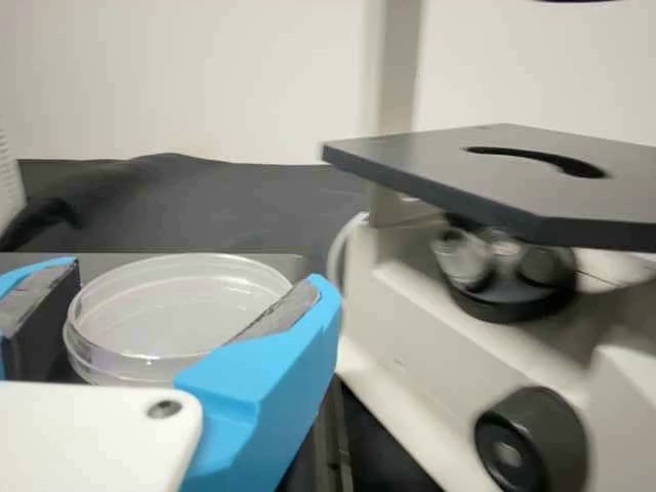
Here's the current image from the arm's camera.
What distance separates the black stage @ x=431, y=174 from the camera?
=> Around 21.6 cm.
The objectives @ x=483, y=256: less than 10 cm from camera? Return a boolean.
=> False
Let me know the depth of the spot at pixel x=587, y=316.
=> Around 22.7 cm.
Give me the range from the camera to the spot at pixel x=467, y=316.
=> Around 25.1 cm.
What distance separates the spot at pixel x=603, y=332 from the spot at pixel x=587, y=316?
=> Around 1.2 cm.
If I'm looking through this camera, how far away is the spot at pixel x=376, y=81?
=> Around 31.5 cm.
